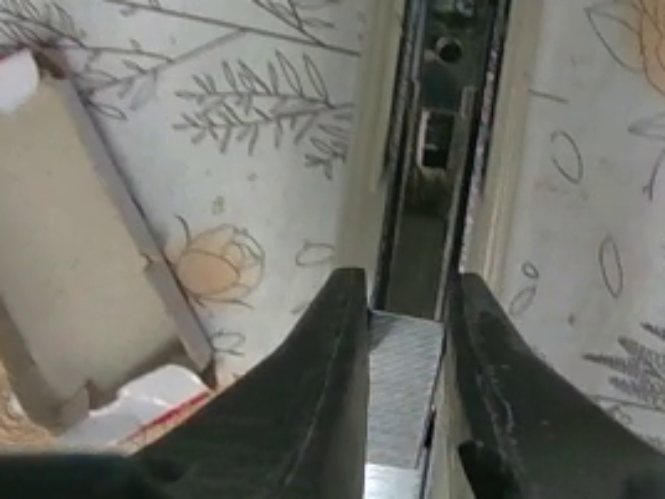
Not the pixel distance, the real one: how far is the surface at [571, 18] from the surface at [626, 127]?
2.4 cm
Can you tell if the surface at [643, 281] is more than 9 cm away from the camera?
yes
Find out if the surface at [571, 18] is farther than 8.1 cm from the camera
yes
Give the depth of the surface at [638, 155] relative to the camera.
18.7 cm
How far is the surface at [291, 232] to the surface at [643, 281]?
7.3 cm
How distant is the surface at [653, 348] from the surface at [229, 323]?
8.9 cm
